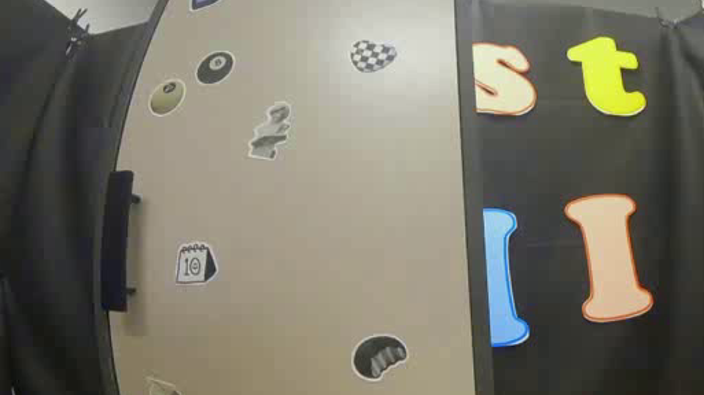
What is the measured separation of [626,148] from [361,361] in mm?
796

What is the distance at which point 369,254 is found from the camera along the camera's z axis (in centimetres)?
38.3

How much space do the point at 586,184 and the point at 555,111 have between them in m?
0.196

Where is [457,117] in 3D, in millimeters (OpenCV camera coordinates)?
(92, -84, 395)

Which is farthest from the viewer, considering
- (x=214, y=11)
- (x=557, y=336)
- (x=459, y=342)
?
(x=557, y=336)

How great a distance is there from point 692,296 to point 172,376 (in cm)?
90.4

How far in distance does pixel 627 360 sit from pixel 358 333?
2.337ft

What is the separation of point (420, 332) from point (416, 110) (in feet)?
0.733

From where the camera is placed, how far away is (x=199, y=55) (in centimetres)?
47.1

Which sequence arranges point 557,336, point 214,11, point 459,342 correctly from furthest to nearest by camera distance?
point 557,336 → point 214,11 → point 459,342

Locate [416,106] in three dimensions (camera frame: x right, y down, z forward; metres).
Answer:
(0.056, -0.096, 0.405)

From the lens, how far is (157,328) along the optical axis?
0.402m

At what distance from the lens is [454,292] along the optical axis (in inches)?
14.31

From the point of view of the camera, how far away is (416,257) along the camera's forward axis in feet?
1.232

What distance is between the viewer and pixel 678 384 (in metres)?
0.670

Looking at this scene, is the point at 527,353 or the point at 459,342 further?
the point at 527,353

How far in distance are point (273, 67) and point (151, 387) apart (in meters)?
0.380

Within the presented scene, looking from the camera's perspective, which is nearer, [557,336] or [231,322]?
[231,322]

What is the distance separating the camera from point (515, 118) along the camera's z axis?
0.919m

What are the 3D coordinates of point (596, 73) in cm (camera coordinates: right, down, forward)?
(52.6, -34.4, 88.8)

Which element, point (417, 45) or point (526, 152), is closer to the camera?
point (417, 45)

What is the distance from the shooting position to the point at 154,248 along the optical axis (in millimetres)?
421

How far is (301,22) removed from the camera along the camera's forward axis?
45.6cm
